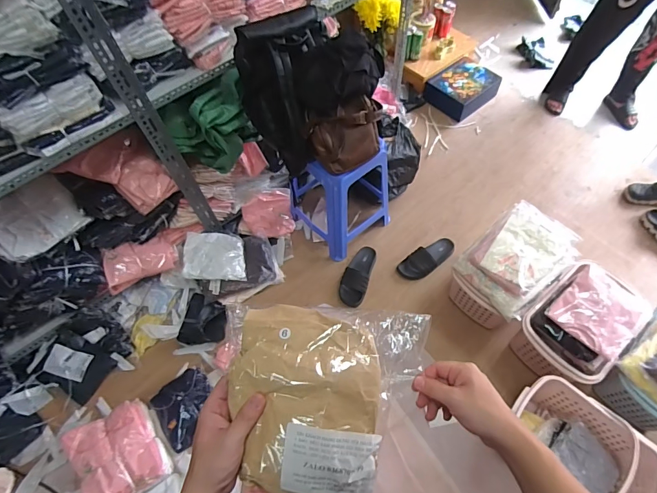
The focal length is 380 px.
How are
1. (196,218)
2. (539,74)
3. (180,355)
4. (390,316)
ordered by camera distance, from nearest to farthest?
(390,316) < (180,355) < (196,218) < (539,74)

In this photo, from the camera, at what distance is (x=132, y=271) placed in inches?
57.36

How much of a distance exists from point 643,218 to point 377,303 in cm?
130.4

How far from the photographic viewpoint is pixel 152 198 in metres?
1.33

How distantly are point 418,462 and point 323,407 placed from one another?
3.493 ft

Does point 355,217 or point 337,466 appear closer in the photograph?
point 337,466

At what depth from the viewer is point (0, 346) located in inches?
55.53

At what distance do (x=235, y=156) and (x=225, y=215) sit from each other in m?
0.33

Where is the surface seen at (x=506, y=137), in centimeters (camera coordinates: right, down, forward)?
(96.0, -57.7, 200.9)

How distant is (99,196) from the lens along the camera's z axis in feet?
4.47

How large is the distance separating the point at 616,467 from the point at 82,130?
188.2cm

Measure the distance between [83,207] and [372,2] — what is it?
1.56 metres

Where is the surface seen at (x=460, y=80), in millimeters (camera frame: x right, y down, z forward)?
(724, -888, 2074)

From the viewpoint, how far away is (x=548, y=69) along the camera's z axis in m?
2.25

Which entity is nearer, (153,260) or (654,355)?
(654,355)

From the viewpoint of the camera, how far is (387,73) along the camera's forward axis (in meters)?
2.04

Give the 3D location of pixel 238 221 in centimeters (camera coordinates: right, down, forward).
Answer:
(-40.0, -10.2, 176.8)

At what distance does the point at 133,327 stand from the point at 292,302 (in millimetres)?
624

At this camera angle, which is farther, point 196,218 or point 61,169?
point 196,218

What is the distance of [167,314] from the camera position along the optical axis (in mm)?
1553

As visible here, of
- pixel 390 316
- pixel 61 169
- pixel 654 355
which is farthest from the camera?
pixel 61 169

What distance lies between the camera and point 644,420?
3.921ft

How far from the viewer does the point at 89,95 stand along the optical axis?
1.08 m
